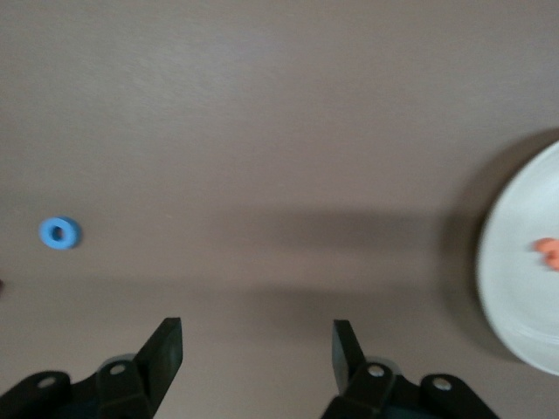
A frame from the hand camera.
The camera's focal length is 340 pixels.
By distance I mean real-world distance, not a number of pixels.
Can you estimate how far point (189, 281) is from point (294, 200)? approximately 4.2 in
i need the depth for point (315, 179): approximately 10.1 in
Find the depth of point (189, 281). approximately 10.6 in
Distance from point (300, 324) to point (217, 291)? approximately 2.9 in
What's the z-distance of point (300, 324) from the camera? approximately 10.9 in
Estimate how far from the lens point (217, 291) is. approximately 10.7 in
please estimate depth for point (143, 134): approximately 9.8 in
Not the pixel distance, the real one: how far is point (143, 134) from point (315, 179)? approximately 5.2 in
